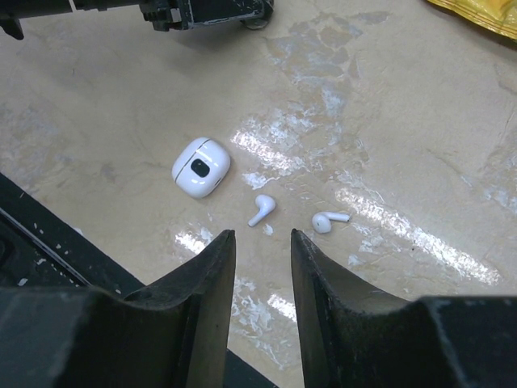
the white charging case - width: 5.2 cm.
